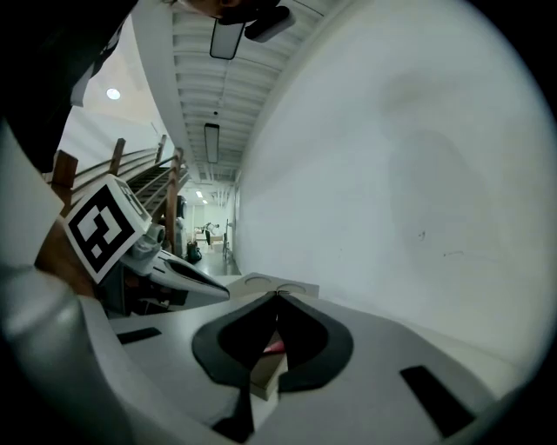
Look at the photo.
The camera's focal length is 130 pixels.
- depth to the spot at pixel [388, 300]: 25.0 cm
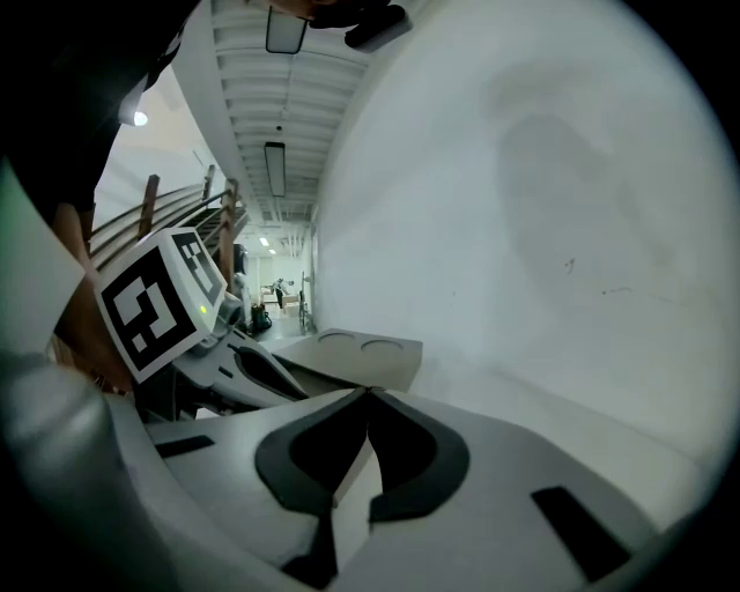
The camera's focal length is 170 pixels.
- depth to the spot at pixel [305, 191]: 335.9 cm
